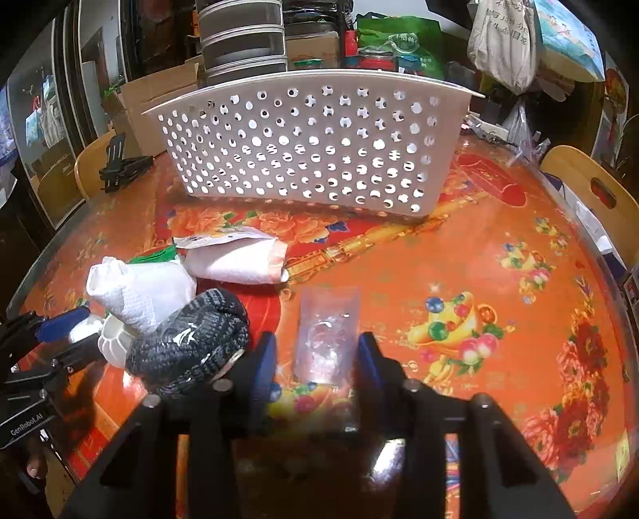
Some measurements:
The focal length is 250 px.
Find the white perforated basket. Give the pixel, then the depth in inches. (311, 143), 6.3 inches
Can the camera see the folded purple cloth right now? No.
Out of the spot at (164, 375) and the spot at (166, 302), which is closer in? spot at (164, 375)
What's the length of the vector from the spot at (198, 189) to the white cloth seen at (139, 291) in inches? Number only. 6.8
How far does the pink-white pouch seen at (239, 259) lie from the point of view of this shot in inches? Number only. 5.8
